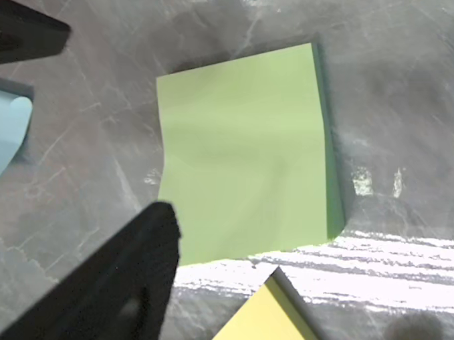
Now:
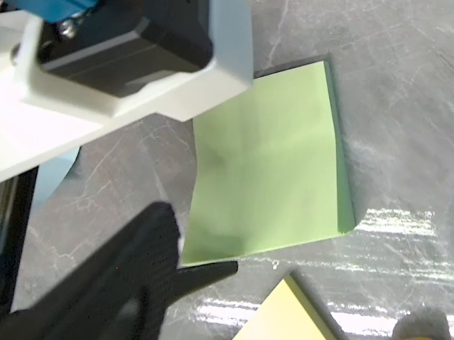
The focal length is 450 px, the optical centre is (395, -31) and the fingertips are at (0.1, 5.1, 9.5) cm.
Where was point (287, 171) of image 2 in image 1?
[269, 165]
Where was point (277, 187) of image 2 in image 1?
[257, 182]
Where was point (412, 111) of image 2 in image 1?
[411, 102]
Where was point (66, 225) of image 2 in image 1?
[13, 215]
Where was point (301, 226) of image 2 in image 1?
[284, 226]
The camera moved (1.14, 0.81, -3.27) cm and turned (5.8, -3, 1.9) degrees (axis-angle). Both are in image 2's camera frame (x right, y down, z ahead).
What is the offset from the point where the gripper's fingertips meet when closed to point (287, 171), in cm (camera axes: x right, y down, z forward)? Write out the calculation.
Same point in image 1: (269, 165)
Lens distortion: small
Without the rotation = (269, 165) rotated by (-5.8, 3, -1.9) degrees = (296, 223)
Parallax in y = 223 - 171 = 52 px
Pixels from centre = 223 - (-31) = 254 px
Depth = (focal length × move down - pixels from centre × move ahead) / parallax = (450 × 0.81 - 254 × (-3.27)) / 52 = (364.5 - (-830.58)) / 52 = 1195.08 / 52 = 23.0 cm
Right of the camera ≈ -5.5 cm
Down from the camera ≈ 9.7 cm
From the fingertips = (right, down, depth) - fingertips = (-5.5, 9.7, 23.0) - (0.1, 5.1, 9.5) = (-5.6, 4.6, 13.5) cm
Between the fingers? no
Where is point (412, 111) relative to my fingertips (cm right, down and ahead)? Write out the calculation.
Same point in image 1: (411, 102)
Lens distortion: small
Without the rotation = (411, 102) rotated by (-5.8, 3, -1.9) degrees = (441, 153)
Parallax in y = 153 - 111 = 42 px
Pixels from centre = 153 - (-31) = 184 px
Depth = (focal length × move down - pixels from centre × move ahead) / parallax = (450 × 0.81 - 184 × (-3.27)) / 42 = (364.5 - (-601.68)) / 42 = 966.18 / 42 = 23.0 cm
Right of the camera ≈ 0.9 cm
Down from the camera ≈ 6.8 cm
From the fingertips = (right, down, depth) - fingertips = (0.9, 6.8, 23.0) - (0.1, 5.1, 9.5) = (0.8, 1.7, 13.5) cm
Between the fingers? no
